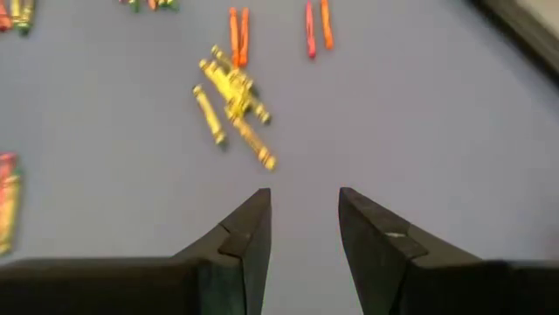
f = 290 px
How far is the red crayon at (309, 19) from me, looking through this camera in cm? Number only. 36.1
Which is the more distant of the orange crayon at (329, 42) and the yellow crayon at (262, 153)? orange crayon
